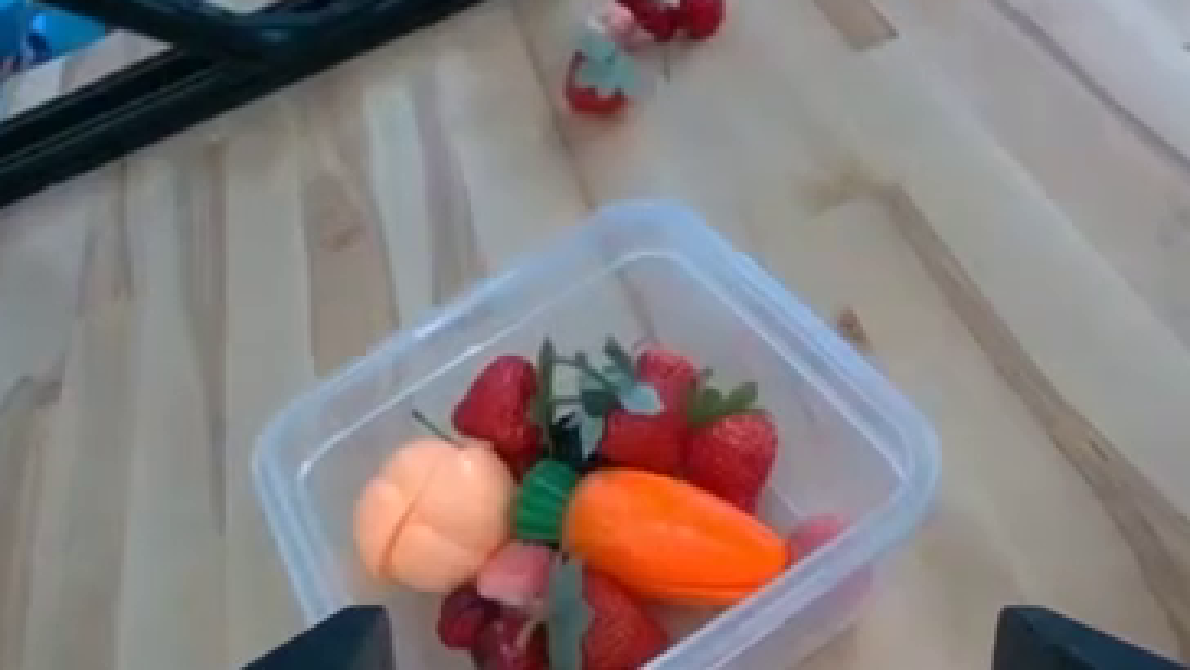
Is the round peach fruit at (436, 501) less wide than 8 cm? Format: JSON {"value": true}
Is the carrot to the right of the round peach fruit at (436, 501) or to the left of it, in the image? Format: JSON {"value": "right"}
